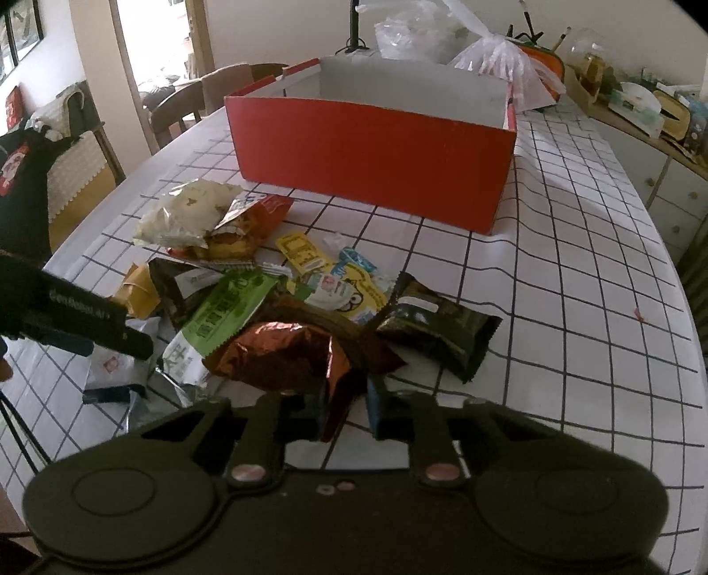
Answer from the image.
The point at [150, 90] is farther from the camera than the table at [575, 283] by 209.5 cm.
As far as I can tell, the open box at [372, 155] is 26.3 cm from the camera.
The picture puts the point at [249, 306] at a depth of 21.7 cm.
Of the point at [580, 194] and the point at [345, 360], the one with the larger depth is the point at [580, 194].
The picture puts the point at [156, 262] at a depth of 20.7 cm.
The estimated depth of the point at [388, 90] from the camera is 38.7 cm.
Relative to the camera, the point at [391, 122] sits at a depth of 22.8 cm.
